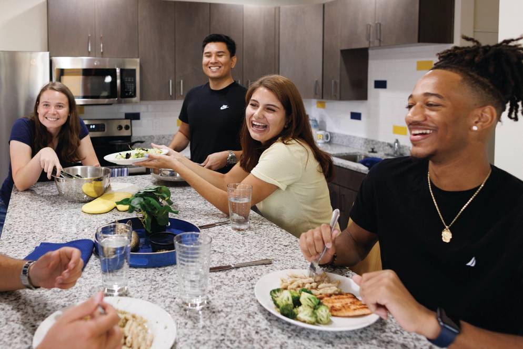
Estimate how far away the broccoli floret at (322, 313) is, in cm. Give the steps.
Opposite edges: (322, 304), (322, 325)
Actual size ~ 4.7 cm
Size in the image = 325 - 304 = 21 px
Focal length ~ 520 px
Distance = focal length * actual size / size in the image = 520 * 4.7 / 21 = 116.4 cm
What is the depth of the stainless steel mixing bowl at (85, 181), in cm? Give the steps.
Opposite edges: (54, 181), (110, 181)
Actual size ~ 25.3 cm
Size in the image = 110 - 54 = 56 px
Distance = focal length * actual size / size in the image = 520 * 25.3 / 56 = 234.9 cm
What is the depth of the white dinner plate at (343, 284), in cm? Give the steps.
Opposite edges: (256, 298), (377, 315)
Actual size ~ 30.4 cm
Size in the image = sqrt((377 - 256)**2 + (315 - 298)**2) = 122 px
Distance = focal length * actual size / size in the image = 520 * 30.4 / 122 = 129.6 cm
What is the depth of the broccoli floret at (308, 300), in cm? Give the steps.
Opposite edges: (299, 296), (320, 303)
Actual size ~ 5.1 cm
Size in the image = sqrt((320 - 299)**2 + (303 - 296)**2) = 22 px
Distance = focal length * actual size / size in the image = 520 * 5.1 / 22 = 120.5 cm
